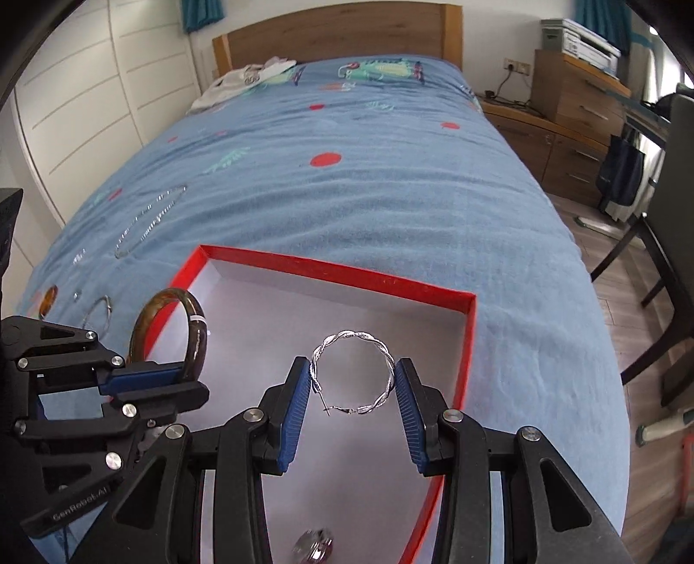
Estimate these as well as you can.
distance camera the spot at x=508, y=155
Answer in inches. 15.2in
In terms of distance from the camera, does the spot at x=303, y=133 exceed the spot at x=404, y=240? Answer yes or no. yes
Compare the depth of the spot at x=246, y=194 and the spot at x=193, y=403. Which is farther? the spot at x=246, y=194
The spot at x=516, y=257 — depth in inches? 7.9in
